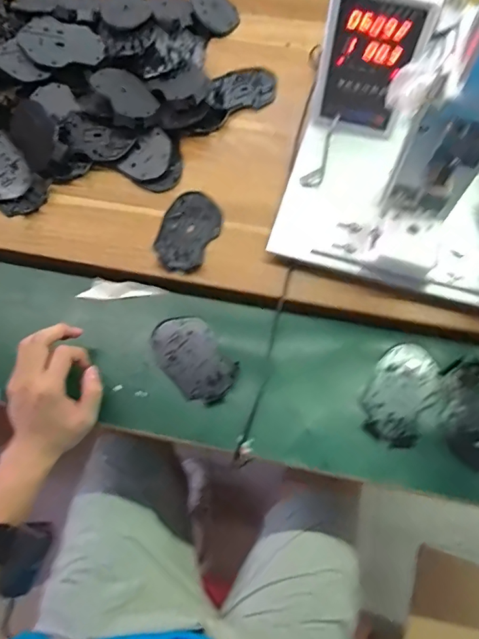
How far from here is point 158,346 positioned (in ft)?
1.824

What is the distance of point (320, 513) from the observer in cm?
64.5

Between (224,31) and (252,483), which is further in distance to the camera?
(252,483)

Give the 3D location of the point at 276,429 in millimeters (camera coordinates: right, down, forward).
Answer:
(42, 125, 525)

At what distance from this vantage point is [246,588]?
24.90 inches

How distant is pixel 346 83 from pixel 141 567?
668 mm

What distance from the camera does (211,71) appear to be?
670mm

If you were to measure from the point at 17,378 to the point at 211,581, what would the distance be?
80.0 cm

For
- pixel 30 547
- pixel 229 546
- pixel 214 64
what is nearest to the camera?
pixel 30 547

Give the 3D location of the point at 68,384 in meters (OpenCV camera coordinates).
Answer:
(-0.184, 0.070, 0.499)

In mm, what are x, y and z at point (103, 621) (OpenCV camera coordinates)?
(-172, 382, 587)

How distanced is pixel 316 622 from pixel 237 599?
0.108m

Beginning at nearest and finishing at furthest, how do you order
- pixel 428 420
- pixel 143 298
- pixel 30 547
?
pixel 30 547
pixel 428 420
pixel 143 298

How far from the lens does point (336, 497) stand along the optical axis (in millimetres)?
644

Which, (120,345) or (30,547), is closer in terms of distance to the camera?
(30,547)

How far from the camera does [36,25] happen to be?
2.145ft

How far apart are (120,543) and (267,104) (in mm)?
650

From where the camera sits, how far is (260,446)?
520mm

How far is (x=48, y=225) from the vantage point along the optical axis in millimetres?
594

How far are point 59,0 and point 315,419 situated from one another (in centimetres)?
71.5

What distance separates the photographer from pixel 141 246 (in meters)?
0.573

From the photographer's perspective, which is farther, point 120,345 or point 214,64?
point 214,64

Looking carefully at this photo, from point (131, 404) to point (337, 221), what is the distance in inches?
12.72
